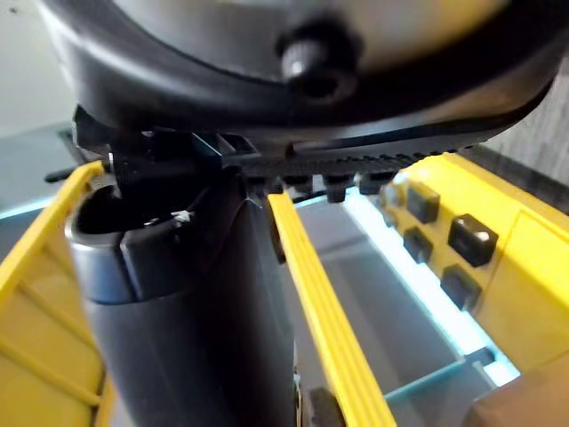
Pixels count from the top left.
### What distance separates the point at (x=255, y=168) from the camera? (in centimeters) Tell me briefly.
The range from the camera to the point at (x=255, y=168) is 8.0 centimeters.

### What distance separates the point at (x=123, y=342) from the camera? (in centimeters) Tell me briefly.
The range from the camera to the point at (x=123, y=342) is 5.2 centimeters.

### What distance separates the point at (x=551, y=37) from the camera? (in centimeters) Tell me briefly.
The range from the camera to the point at (x=551, y=37) is 5.1 centimeters.

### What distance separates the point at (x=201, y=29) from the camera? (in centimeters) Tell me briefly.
The range from the camera to the point at (x=201, y=29) is 4.8 centimeters.

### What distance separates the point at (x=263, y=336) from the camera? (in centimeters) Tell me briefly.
The range from the camera to the point at (x=263, y=336) is 7.2 centimeters.

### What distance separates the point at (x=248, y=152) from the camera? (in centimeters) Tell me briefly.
The range from the camera to the point at (x=248, y=152) is 7.4 centimeters.

